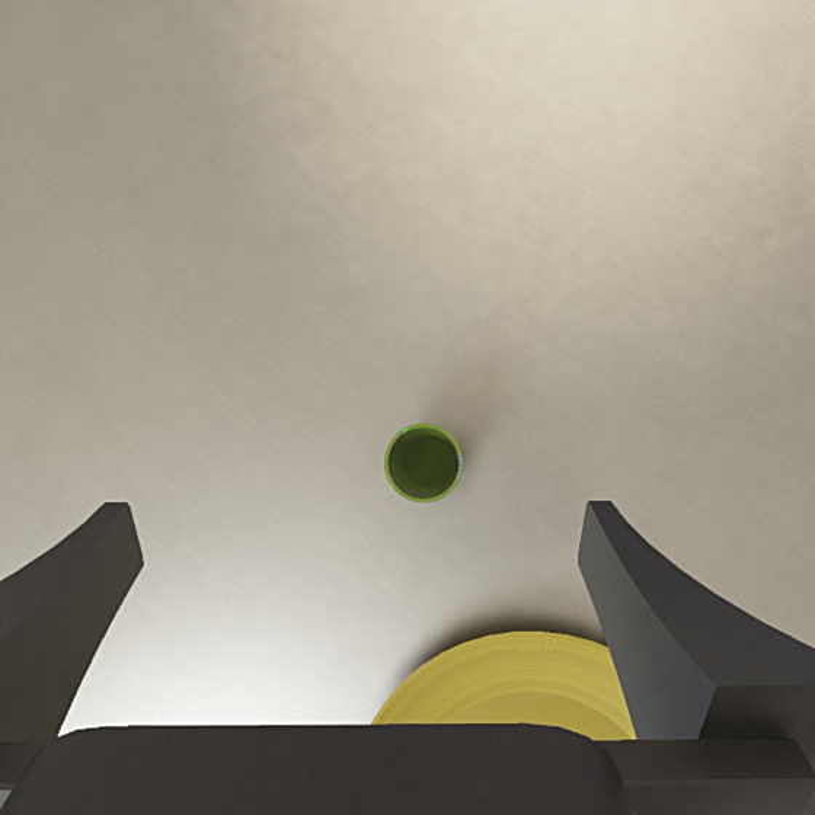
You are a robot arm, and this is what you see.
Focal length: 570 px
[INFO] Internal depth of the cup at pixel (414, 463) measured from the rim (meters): 0.042
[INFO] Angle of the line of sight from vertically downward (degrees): 9
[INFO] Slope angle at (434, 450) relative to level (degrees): 0
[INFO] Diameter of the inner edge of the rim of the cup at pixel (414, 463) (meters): 0.046
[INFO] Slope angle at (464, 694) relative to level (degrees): 19
